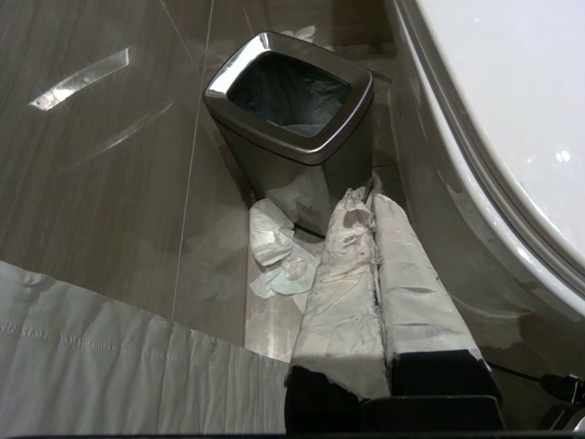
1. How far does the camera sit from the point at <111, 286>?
37.4 cm from the camera.
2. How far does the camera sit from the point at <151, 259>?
44.1 cm from the camera.
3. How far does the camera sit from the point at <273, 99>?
68.2 cm from the camera.
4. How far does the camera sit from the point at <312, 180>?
57.7 cm from the camera.
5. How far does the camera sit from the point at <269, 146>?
55.2 cm from the camera.
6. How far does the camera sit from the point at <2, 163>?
27.5 cm from the camera.
